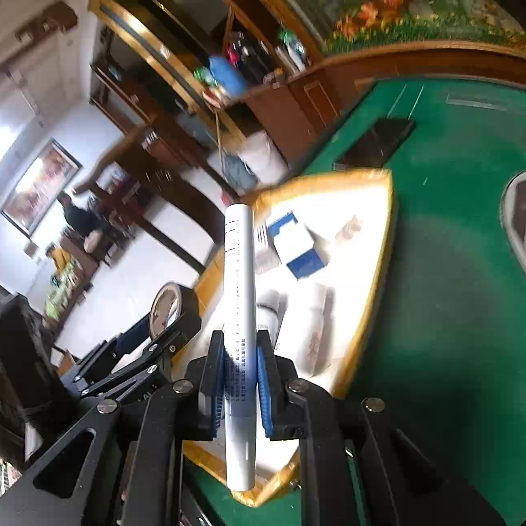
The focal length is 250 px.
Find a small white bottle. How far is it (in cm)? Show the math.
Position in the image: (301, 331)
Edge pixels: (281, 324), (322, 332)
Size in pixels = sqrt((322 - 281)^2 + (332 - 324)^2) = 42 px
True size ≈ 3.3 cm
Distance = focal length * true size / size in pixels = 250 * 3.3 / 42 = 19.6 cm
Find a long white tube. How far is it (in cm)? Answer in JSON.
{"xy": [240, 406], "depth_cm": 9.5}
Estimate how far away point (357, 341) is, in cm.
13.6
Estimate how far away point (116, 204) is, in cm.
64.6
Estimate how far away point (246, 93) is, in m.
1.313
